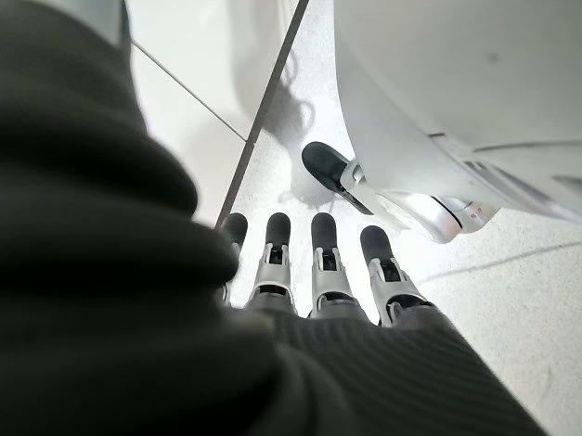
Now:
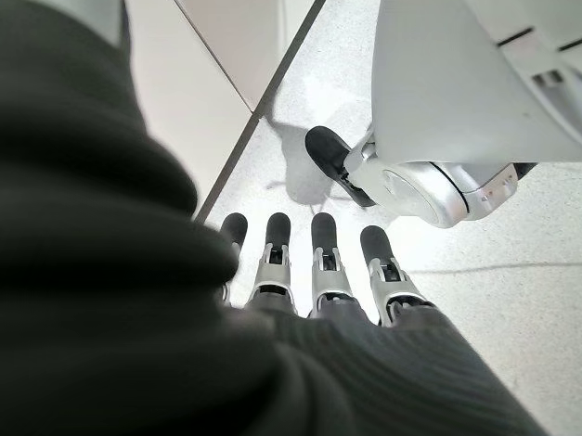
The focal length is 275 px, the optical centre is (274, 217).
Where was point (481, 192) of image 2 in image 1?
[469, 209]
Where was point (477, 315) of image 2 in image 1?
[499, 309]
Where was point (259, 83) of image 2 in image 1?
[248, 112]
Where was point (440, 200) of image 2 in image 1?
[432, 221]
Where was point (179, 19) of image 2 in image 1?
[162, 79]
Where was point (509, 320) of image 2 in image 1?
[532, 310]
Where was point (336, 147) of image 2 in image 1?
[333, 160]
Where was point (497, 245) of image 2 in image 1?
[509, 235]
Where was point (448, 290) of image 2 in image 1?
[466, 288]
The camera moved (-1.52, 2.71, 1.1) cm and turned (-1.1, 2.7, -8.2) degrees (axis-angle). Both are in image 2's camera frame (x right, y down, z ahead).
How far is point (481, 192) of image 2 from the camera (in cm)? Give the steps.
In image 1: (469, 209)
Lens distortion: small
Without the rotation = (469, 209) rotated by (1.1, -2.7, 8.2) degrees = (450, 230)
Parallax in y = 230 - 192 = 38 px
Pixels from centre = 230 - 217 = 13 px
Depth = (focal length * move down - pixels from centre * move ahead) / parallax = (275 * 2.71 - 13 * 1.1) / 38 = (745.25 - 14.3) / 38 = 730.95 / 38 = 19.2 cm
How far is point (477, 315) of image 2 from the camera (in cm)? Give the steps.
In image 1: (499, 309)
Lens distortion: small
Without the rotation = (499, 309) rotated by (1.1, -2.7, 8.2) degrees = (463, 329)
Parallax in x = 463 - 477 = -14 px
Pixels from centre = 463 - 274 = 189 px
Depth = (focal length * move right - pixels from centre * move ahead) / parallax = (275 * (-1.52) - 189 * 1.1) / (-14) = (-418 - 207.9) / (-14) = -625.9 / (-14) = 44.7 cm
